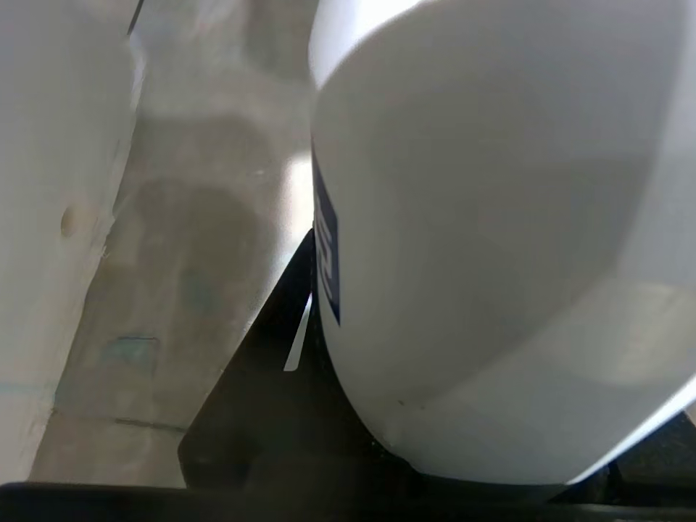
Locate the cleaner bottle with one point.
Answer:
(537, 239)

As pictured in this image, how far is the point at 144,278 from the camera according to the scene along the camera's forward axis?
0.996ft

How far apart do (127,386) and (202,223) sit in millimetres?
110

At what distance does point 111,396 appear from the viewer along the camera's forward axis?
27.8 cm

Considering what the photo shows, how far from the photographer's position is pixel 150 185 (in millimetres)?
325

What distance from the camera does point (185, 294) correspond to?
30.3 centimetres

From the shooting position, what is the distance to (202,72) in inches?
14.07

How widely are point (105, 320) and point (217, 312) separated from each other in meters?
0.065

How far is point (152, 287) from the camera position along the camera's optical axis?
30.2cm

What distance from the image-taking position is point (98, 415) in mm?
273

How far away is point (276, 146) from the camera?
34.2 cm

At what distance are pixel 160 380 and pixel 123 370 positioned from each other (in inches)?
0.86

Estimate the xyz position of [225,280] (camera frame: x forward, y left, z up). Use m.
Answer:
(0.308, 0.078, -0.012)

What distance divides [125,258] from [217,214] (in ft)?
0.206

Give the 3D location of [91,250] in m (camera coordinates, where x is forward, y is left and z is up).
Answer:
(0.299, 0.156, 0.006)
